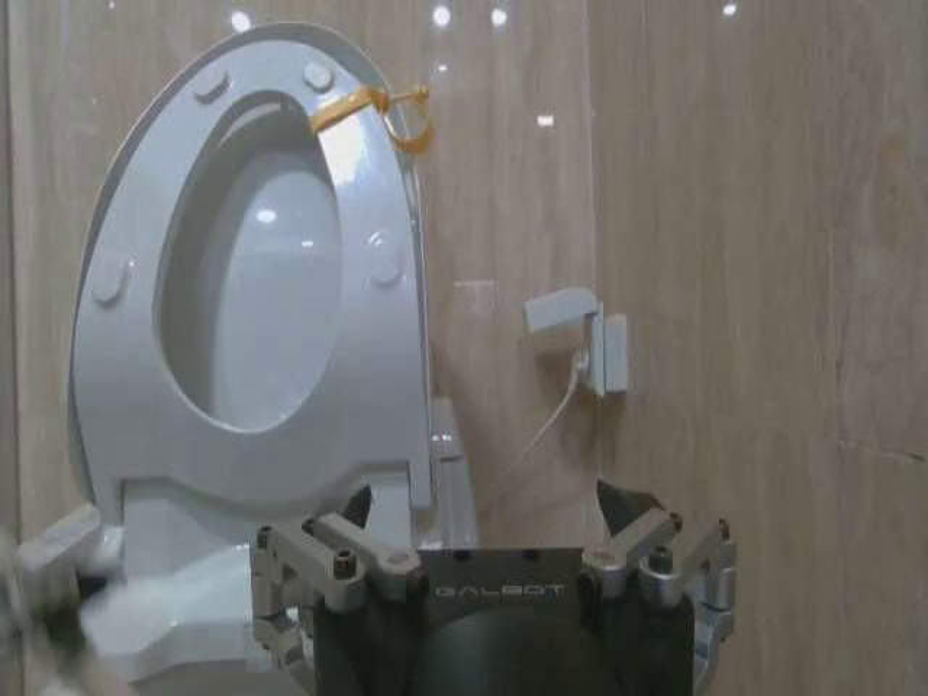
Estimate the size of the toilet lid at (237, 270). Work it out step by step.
True size ~ 35.9 cm
Endpoints: (83, 277), (421, 263)
Size in pixels = sqrt((421 - 83)**2 + (277 - 263)**2) = 338 px
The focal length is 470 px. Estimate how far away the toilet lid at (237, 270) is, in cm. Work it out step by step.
Depth = focal length * true size / size in pixels = 470 * 35.9 / 338 = 49.9 cm
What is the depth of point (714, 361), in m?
0.465
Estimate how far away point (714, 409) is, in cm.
46.6
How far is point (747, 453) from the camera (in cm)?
41.2
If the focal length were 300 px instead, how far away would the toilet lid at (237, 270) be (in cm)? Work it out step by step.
Depth = focal length * true size / size in pixels = 300 * 35.9 / 338 = 31.9 cm
